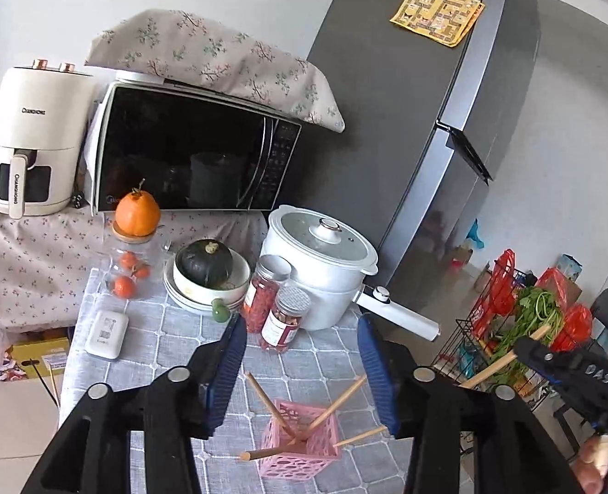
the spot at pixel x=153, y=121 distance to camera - 42 centimeters
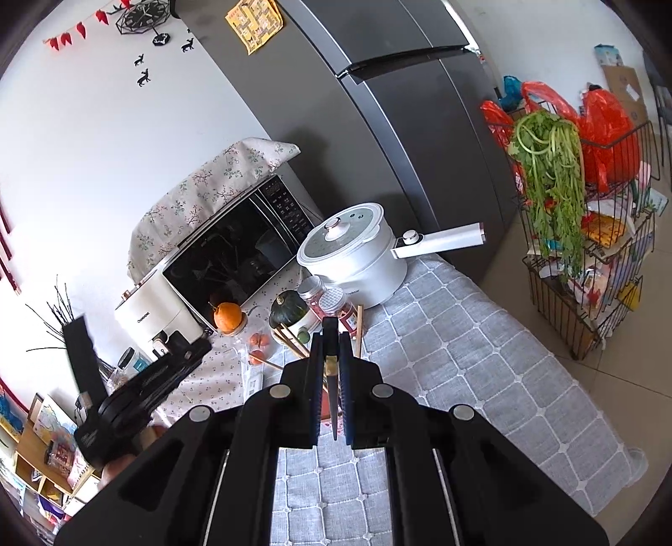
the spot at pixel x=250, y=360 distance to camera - 69 centimeters
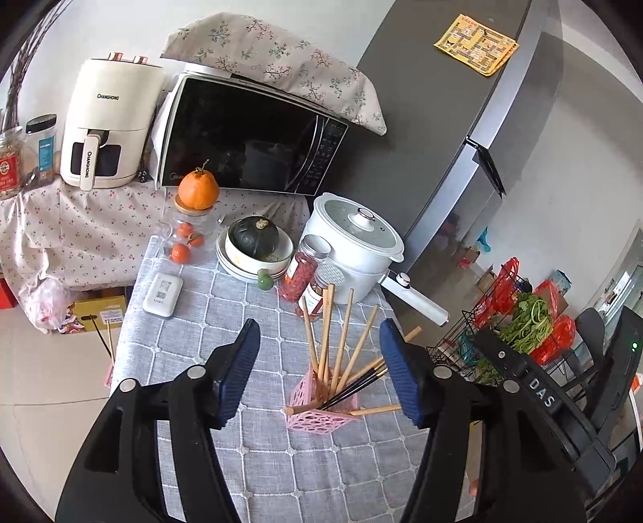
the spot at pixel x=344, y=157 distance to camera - 85 centimeters
